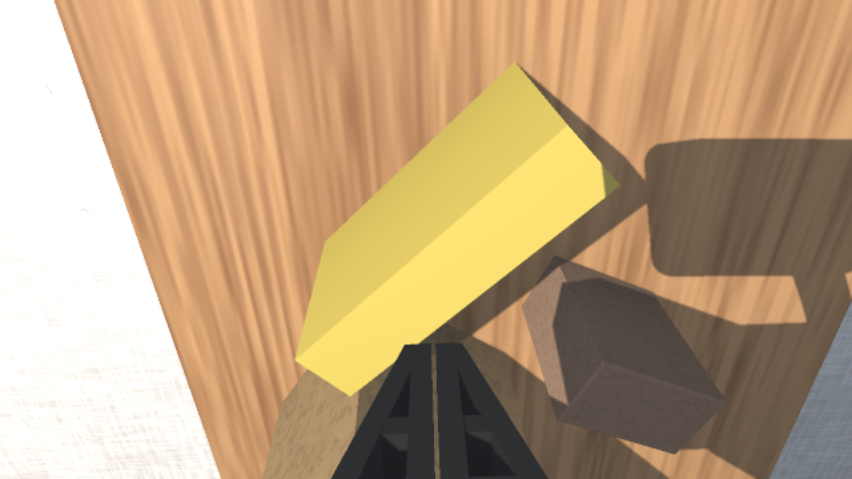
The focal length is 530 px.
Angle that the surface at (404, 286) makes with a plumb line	90°
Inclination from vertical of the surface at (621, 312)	0°
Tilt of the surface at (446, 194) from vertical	0°
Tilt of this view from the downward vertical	30°
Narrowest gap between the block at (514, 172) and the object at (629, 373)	4.6 centimetres
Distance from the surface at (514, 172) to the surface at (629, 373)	7.8 centimetres
